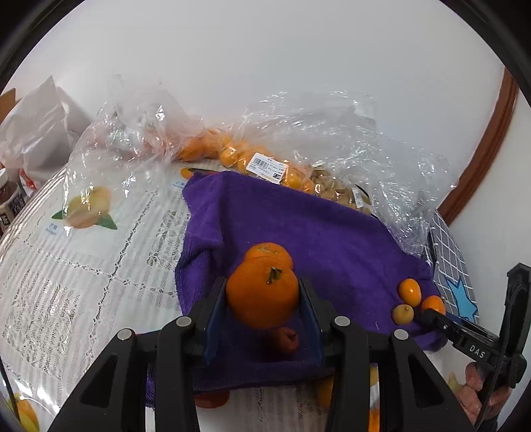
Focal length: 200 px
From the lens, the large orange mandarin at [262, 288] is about 10 centimeters away.
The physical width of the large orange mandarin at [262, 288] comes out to 4 centimeters.
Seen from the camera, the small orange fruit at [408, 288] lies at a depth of 21 centimeters.
